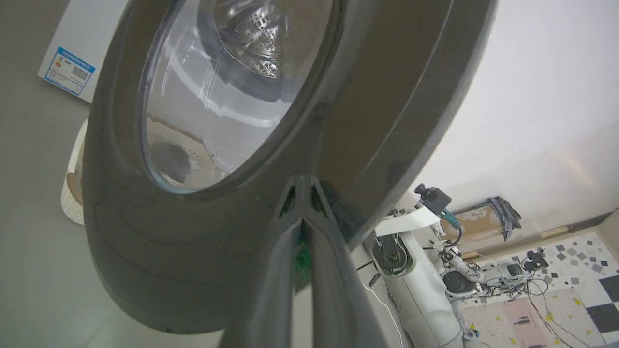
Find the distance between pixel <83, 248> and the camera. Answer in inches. 17.6 inches
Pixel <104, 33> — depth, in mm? 441 millimeters
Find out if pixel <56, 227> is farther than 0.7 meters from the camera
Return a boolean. False
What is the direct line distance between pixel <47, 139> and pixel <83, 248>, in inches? 9.4 inches
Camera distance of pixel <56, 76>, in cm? 49.6 centimeters
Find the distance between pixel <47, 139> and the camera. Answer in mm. 462 millimeters
